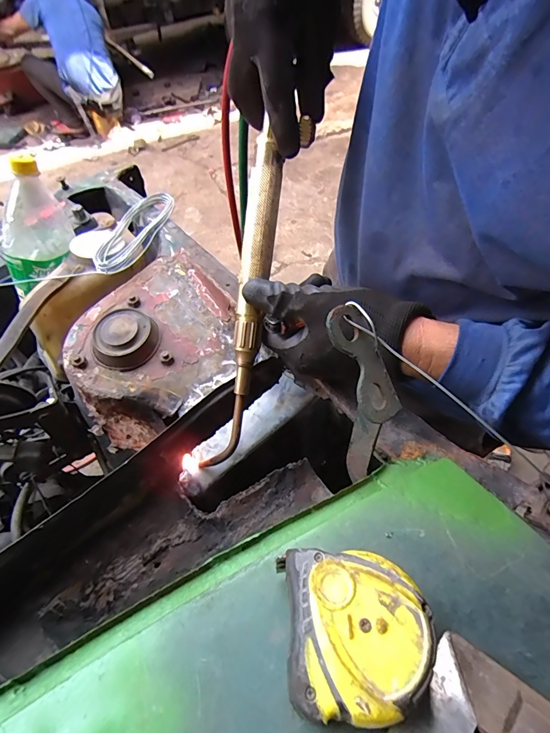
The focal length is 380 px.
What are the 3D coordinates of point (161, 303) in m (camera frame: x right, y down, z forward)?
(-0.141, -0.079, 0.468)

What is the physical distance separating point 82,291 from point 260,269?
11.40 inches

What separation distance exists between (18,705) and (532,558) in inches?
11.38

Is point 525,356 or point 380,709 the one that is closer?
point 380,709

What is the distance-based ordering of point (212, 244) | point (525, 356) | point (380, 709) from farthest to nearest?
point (212, 244)
point (525, 356)
point (380, 709)

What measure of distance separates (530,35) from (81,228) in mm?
653

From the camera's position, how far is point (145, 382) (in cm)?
41.1

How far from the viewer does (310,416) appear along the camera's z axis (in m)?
0.43

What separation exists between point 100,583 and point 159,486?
8.8 centimetres

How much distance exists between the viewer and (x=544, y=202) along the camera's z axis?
7.57 inches

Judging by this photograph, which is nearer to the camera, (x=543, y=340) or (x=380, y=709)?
(x=380, y=709)

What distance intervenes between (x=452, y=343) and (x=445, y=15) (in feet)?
0.63

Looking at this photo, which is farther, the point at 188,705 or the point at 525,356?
the point at 525,356

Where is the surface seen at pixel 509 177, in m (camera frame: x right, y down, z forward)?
(0.126, -0.102, 0.202)

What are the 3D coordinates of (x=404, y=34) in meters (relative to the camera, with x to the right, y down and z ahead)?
(0.081, -0.207, 0.234)

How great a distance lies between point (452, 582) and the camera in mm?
209

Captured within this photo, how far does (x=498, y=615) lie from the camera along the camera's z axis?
197mm

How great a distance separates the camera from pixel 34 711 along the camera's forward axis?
0.18 meters

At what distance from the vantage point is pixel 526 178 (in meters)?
0.19

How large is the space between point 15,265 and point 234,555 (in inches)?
19.46

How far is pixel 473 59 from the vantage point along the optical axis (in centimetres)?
19.7

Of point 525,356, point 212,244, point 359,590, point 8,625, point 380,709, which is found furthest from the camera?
point 212,244

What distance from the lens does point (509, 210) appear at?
21.0cm
